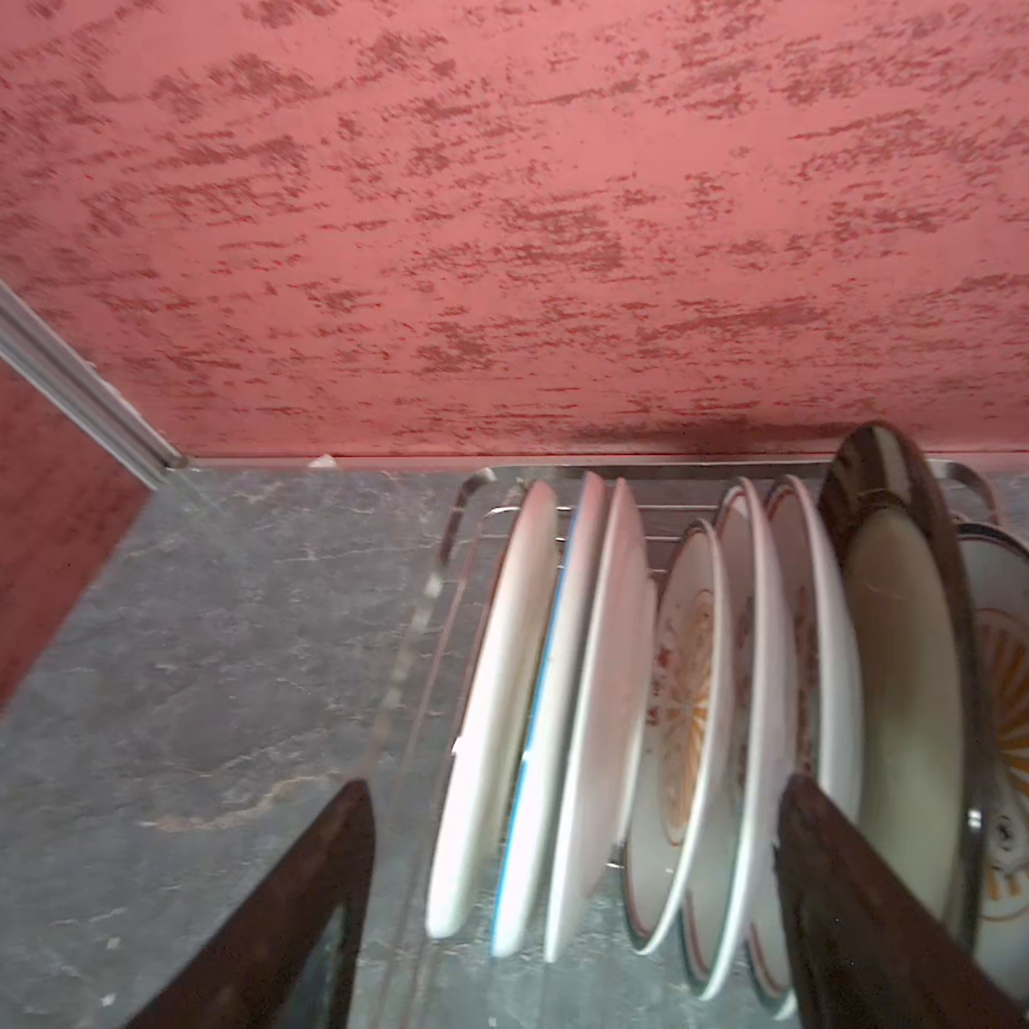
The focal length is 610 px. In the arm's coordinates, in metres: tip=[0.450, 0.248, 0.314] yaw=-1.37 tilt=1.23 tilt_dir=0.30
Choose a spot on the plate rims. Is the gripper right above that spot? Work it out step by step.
Plate rims: at (603, 712)
Where the gripper would land: (691, 956)
Error right in the picture ≈ -0.015 m
Error up in the picture ≈ 0.059 m
Picture right, in the arm's axes = (cos(yaw), sin(yaw)) = (cos(-1.37), sin(-1.37)) = (0.199, -0.980)
Picture up, in the arm's axes = (-sin(yaw), cos(yaw)) = (0.980, 0.199)
Move = error right × picture right + error up × picture up = -0.015 × (0.199, -0.980) + 0.059 × (0.980, 0.199) = (0.055, 0.026) m
Target = tip + move = (0.450, 0.248) + (0.055, 0.026) = (0.505, 0.274) m
Length of the move = √(0.055² + 0.026²) = 0.061 m
Lined up (within 0.02 m)? 0.061 ≥ 0.02, so no
